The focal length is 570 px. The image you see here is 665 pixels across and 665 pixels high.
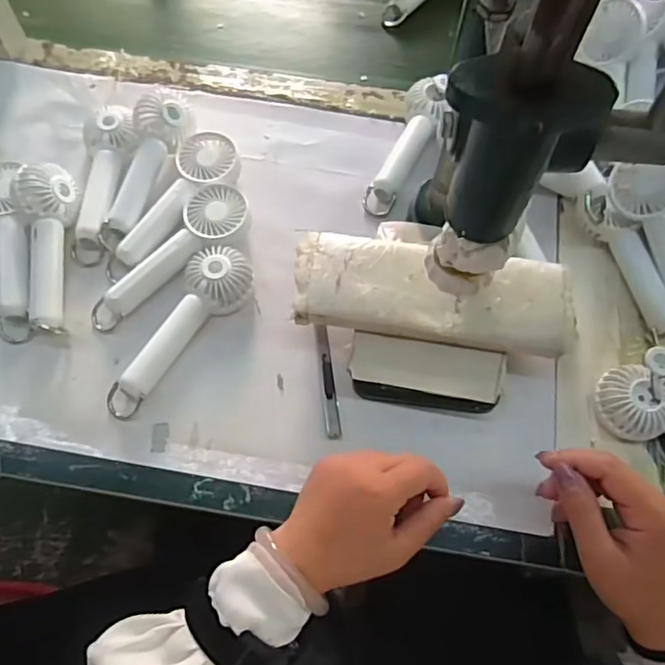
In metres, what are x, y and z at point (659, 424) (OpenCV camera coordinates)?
(0.248, 0.070, 0.435)

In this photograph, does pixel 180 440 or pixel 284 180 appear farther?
pixel 284 180

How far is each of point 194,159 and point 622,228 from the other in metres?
0.39

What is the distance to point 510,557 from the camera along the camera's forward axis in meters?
0.42

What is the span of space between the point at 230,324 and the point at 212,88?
0.902 ft

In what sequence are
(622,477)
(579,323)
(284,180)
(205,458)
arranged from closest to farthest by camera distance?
(622,477)
(205,458)
(579,323)
(284,180)

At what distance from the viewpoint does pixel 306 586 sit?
0.37 metres

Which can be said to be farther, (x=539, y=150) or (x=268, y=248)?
(x=268, y=248)

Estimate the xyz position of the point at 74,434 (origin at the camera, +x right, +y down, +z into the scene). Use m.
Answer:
(-0.202, 0.080, 0.450)

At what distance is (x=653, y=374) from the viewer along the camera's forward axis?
438 mm

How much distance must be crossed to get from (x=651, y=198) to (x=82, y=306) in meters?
0.49

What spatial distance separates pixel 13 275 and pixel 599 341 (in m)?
0.49

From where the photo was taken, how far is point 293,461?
446mm

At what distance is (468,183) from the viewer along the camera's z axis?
0.31 m

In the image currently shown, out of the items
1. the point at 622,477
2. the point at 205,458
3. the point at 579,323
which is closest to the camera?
the point at 622,477

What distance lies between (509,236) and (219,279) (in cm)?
24.0

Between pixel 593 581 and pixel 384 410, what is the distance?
0.19 meters

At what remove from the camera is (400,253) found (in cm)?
46.1

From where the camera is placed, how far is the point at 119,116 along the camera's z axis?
54.3cm

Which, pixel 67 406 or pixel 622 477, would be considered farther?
pixel 67 406

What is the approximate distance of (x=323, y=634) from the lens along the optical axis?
1.288ft

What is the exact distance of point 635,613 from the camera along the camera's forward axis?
347 millimetres

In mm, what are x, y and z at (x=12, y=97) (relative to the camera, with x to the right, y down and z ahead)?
(-326, -239, 584)
